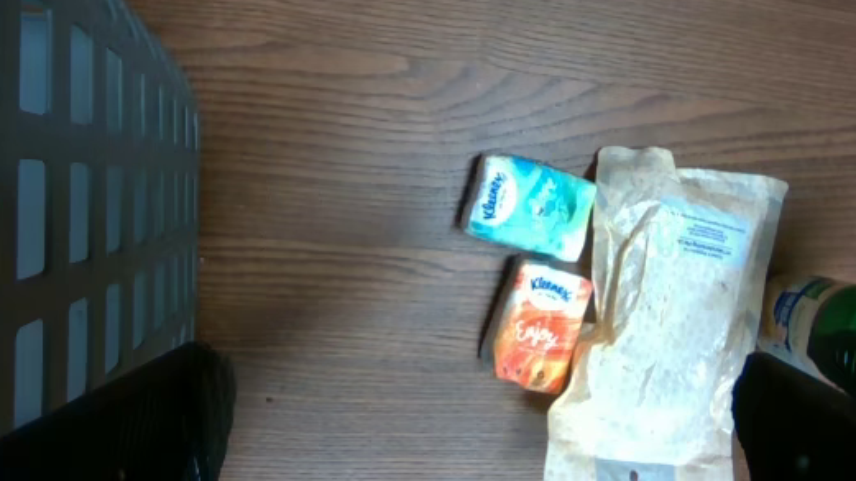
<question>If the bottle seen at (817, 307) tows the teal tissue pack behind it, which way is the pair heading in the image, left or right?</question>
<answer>right</answer>
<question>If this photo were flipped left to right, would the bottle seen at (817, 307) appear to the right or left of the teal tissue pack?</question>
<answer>left</answer>
